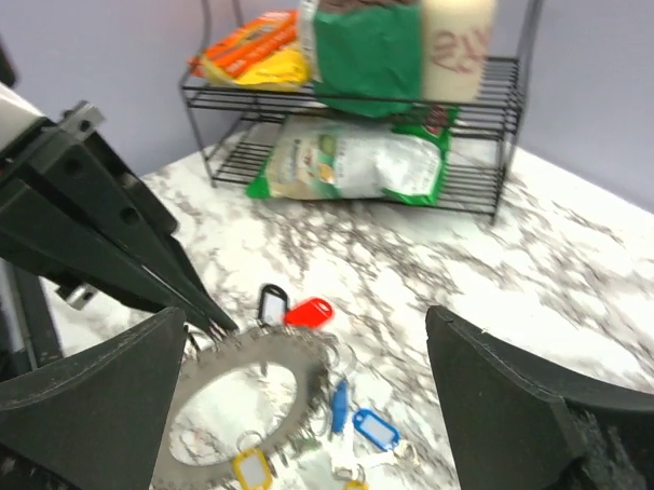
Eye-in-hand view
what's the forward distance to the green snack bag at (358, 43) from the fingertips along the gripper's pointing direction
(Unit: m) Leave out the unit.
0.389
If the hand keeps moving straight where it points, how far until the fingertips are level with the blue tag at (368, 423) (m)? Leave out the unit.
0.060
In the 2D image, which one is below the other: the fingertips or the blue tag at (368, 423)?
the blue tag at (368, 423)
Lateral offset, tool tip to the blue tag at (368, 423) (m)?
right 0.053
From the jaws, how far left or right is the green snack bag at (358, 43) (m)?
right 0.051
